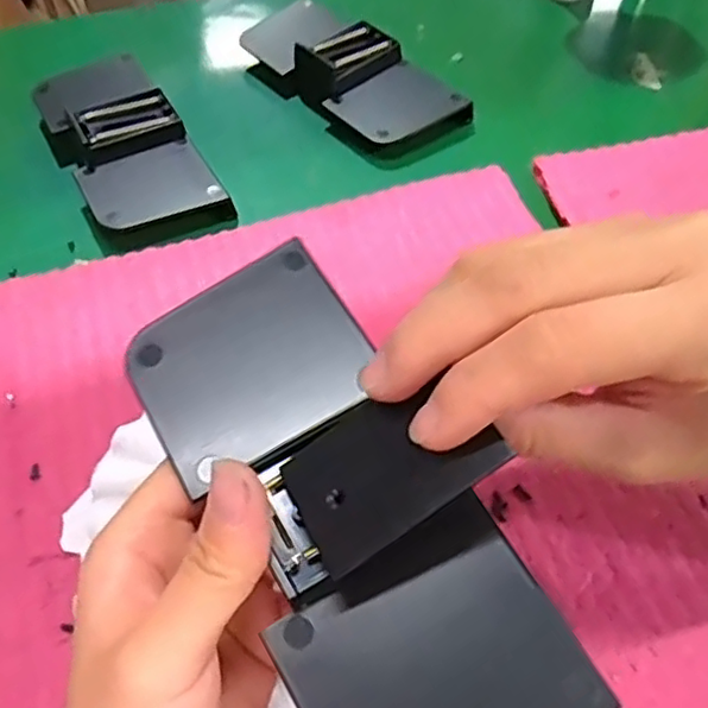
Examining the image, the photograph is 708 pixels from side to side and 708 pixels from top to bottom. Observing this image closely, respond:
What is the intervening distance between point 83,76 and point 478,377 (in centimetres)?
40.4

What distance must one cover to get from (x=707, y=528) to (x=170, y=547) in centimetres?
22.1

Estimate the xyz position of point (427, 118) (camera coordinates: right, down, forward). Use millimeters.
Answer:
(45, -146, 450)

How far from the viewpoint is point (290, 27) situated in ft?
1.648

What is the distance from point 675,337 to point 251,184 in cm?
32.4

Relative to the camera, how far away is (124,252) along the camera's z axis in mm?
399

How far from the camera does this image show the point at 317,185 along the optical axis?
1.424ft

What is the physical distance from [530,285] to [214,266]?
248 millimetres

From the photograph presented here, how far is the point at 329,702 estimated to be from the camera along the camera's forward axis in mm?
188

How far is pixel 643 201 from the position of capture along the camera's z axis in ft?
1.378

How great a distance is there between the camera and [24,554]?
11.58 inches

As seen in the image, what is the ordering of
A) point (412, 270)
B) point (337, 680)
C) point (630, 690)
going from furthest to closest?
point (412, 270) → point (630, 690) → point (337, 680)

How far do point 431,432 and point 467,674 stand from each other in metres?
0.068

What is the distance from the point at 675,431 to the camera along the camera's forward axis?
0.612 ft

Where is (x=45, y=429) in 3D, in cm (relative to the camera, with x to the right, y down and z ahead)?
(-14.0, 3.4, 32.8)

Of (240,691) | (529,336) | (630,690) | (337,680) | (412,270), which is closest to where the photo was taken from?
(529,336)

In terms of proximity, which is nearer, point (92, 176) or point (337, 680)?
point (337, 680)

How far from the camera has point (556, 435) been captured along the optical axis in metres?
0.189

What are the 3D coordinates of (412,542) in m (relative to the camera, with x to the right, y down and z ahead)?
(0.016, 0.052, 0.203)

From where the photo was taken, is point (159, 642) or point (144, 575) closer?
point (159, 642)

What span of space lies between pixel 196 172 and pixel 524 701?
0.327 meters

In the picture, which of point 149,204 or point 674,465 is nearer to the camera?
point 674,465

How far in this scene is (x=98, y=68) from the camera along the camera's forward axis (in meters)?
0.472
